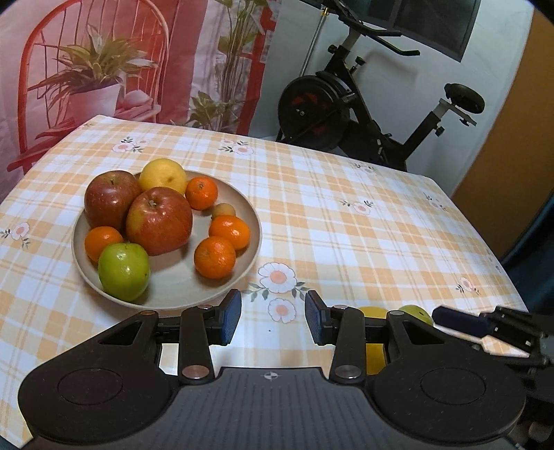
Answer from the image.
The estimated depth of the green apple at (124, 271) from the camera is 172 millimetres.
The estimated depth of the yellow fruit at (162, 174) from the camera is 249 millimetres.
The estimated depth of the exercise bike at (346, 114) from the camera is 1228 millimetres.
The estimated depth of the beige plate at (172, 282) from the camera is 223 millimetres.
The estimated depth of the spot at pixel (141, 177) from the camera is 250 millimetres.
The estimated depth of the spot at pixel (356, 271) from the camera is 296 millimetres.
